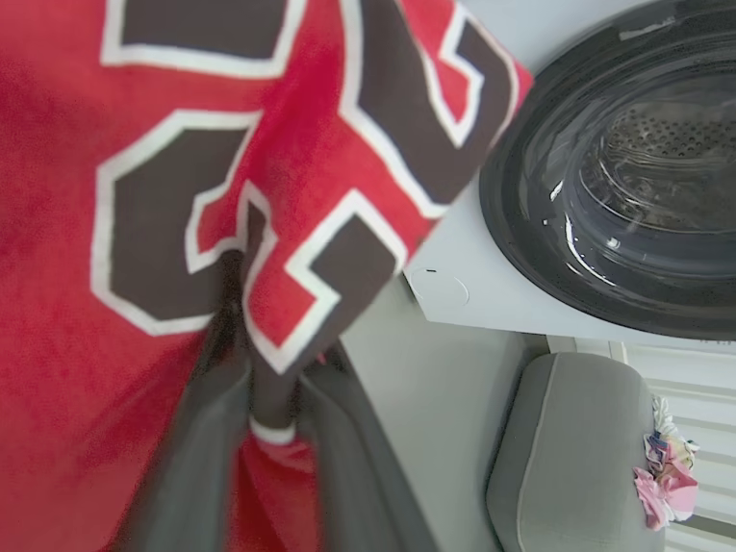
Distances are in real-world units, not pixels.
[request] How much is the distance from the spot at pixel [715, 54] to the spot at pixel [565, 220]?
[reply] 228 millimeters.
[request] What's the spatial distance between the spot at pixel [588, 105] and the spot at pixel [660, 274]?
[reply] 263 millimeters.
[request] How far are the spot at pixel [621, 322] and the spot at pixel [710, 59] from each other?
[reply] 333 millimeters.
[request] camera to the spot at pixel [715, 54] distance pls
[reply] 460 millimeters.
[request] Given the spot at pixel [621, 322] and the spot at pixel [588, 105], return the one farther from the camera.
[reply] The spot at pixel [621, 322].
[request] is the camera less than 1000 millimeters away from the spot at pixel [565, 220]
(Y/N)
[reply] Y.
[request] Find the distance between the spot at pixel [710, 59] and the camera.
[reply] 464 millimeters.
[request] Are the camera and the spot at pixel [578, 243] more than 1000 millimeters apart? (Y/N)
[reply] N.
